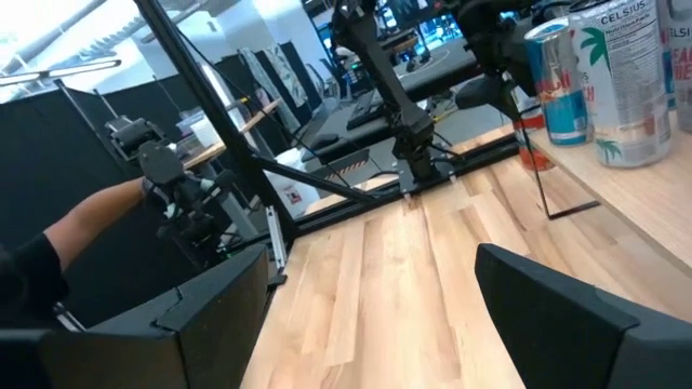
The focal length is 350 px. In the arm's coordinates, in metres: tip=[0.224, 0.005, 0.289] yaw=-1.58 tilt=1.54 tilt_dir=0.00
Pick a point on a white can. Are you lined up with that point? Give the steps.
White can: pixel (634, 80)
Going straight down, the gripper lands: below the picture
Error right in the picture ≈ 0.225 m
Error up in the picture ≈ 0.206 m
Picture right, in the arm's axes = (cos(yaw), sin(yaw)) = (cos(-1.58), sin(-1.58)) = (-0.009, -1.000)
Picture up, in the arm's axes = (-sin(yaw), cos(yaw)) = (1.000, -0.009)
Move = error right × picture right + error up × picture up = 0.225 × (-0.009, -1.000) + 0.206 × (1.000, -0.009) = (0.204, -0.227) m
Goal = tip + move = (0.224, 0.005) + (0.204, -0.227) = (0.428, -0.222) m
Distance to move = √(0.204² + (-0.227)²) = 0.305 m
Lined up (within 0.02 m)? 0.305 ≥ 0.02, so no
